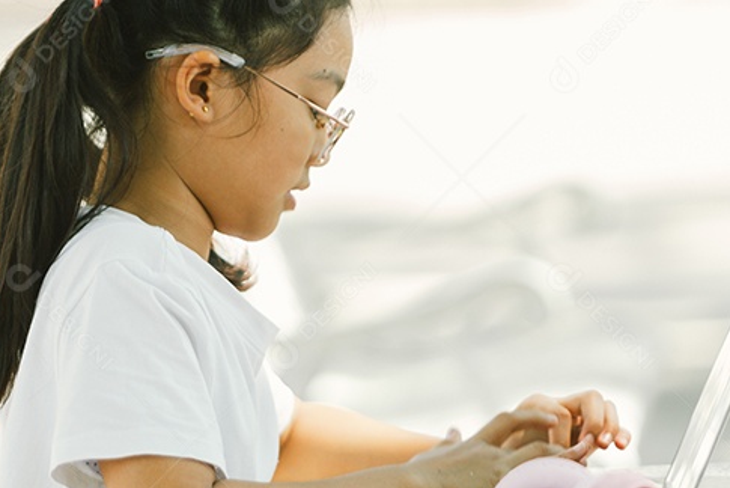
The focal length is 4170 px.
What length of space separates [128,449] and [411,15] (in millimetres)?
19120

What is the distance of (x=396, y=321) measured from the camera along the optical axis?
8.37m

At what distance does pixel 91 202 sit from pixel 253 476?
0.86 feet

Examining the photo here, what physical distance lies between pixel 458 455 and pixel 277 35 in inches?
16.5

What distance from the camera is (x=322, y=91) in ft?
11.4

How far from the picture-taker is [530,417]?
339 cm

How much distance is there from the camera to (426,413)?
8.40m

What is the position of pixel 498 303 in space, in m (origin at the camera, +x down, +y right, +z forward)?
(0.13, 0.29, 8.96)

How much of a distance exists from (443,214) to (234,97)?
38.9 ft

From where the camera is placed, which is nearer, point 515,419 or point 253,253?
point 515,419

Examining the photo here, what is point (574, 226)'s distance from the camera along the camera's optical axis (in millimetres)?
14207

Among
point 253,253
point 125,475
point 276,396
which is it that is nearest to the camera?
point 125,475

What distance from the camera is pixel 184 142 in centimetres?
344

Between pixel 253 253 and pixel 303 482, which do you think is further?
pixel 253 253

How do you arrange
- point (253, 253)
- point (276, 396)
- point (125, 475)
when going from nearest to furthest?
point (125, 475), point (276, 396), point (253, 253)

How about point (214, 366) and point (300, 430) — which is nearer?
point (214, 366)

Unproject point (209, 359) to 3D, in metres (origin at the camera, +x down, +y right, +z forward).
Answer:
(0.09, -0.12, 3.22)

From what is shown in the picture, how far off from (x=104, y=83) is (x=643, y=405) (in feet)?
19.2

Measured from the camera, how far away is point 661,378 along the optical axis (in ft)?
35.1

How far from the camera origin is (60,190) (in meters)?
3.38

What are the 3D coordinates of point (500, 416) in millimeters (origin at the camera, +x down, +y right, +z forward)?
(140, 110, 3378)

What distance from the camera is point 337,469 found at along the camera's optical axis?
12.6ft

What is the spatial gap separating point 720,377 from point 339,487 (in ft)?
0.97
